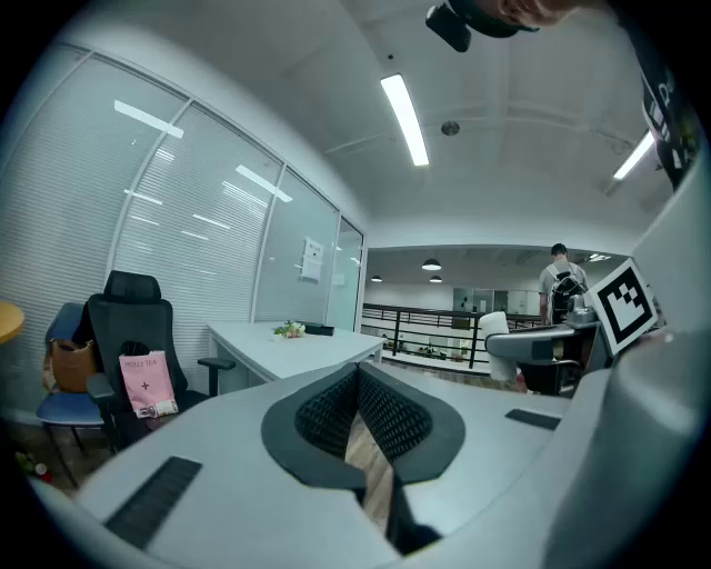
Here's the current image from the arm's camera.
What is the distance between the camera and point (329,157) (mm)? 2184 mm
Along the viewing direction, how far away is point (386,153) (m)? 2.501 m
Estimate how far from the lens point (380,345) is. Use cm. 125.0 cm
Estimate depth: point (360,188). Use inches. 121.2 in
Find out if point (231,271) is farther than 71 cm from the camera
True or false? True
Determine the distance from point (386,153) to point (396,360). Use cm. 375.9 cm
